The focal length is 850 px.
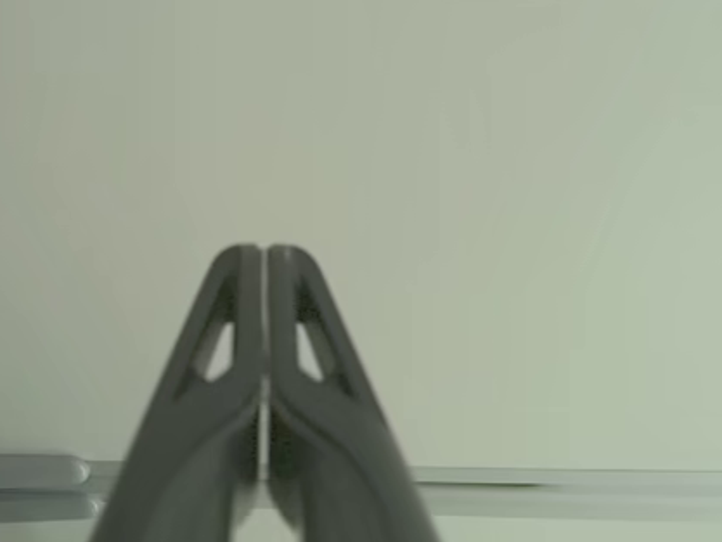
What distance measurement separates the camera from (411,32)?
58.5 centimetres

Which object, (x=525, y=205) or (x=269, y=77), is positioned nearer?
(x=269, y=77)

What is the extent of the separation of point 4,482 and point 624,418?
0.64 metres

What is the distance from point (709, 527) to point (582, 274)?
378 millimetres

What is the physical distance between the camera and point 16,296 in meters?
0.74

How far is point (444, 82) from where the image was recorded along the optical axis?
61.1cm

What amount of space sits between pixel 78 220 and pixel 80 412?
9.94 inches

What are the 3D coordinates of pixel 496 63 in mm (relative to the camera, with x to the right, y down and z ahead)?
(95, -148, 603)

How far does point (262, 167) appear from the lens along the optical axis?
2.152ft

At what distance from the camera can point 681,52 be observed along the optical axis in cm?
60.1

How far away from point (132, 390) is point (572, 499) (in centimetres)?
47.0

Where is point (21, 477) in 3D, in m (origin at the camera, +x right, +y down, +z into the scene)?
(-0.367, 0.225, 0.890)

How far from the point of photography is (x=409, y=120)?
0.63m

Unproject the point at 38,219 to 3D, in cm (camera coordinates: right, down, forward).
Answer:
(-26.9, -4.5, 68.0)

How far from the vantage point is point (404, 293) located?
2.448ft

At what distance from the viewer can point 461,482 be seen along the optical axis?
92.1cm

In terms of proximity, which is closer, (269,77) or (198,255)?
(269,77)

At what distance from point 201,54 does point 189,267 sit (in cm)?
20.4

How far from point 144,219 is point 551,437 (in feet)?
1.51

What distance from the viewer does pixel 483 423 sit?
863 millimetres
